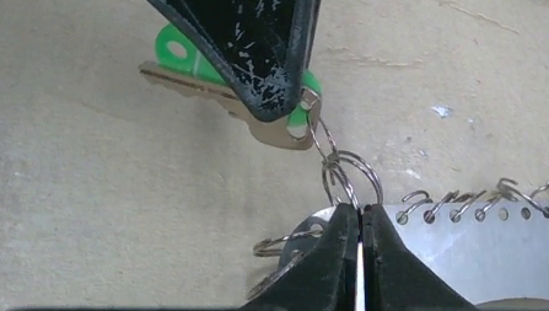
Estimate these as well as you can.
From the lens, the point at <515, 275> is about 16.9 centimeters away.
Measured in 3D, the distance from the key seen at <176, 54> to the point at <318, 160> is 6.5 centimeters.
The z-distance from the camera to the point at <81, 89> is 20.0 centimeters.
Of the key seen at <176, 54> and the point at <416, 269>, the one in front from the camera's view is the point at <416, 269>.
